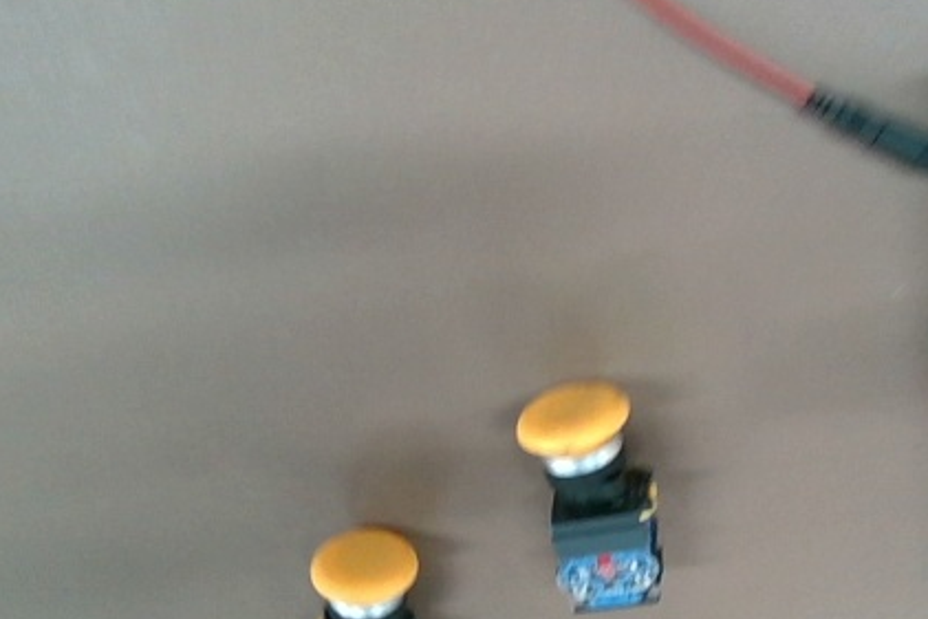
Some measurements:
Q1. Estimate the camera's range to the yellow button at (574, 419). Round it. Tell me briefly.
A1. About 0.29 metres.

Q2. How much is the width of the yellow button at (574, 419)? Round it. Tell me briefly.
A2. Maybe 0.04 metres.

